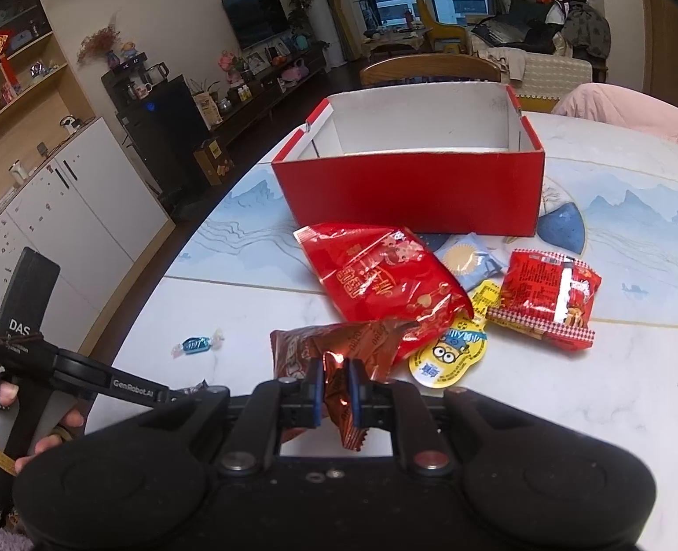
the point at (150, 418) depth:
7 cm
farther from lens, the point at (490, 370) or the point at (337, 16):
The point at (337, 16)
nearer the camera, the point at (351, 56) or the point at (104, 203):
The point at (104, 203)
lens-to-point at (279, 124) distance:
294 cm
